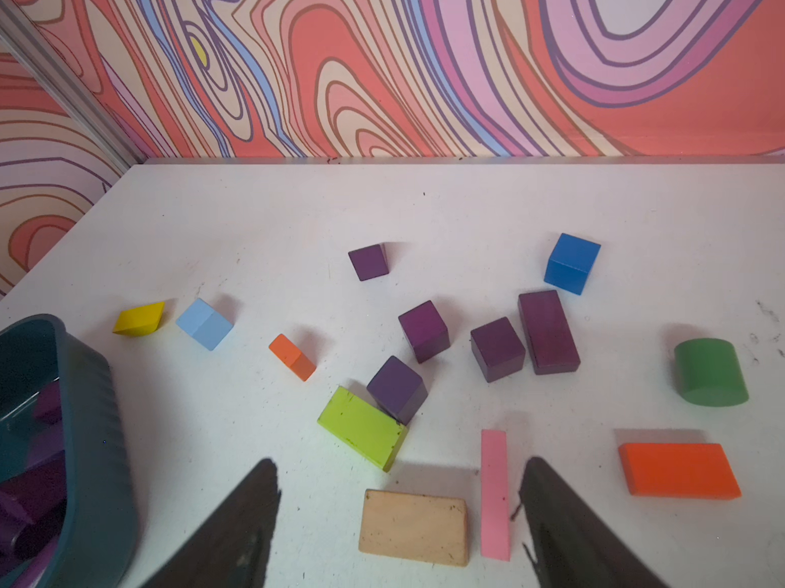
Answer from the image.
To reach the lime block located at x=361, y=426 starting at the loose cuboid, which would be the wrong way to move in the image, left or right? right
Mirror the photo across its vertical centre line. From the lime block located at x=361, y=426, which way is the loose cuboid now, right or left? left
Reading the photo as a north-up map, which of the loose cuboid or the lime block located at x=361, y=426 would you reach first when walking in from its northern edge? the loose cuboid
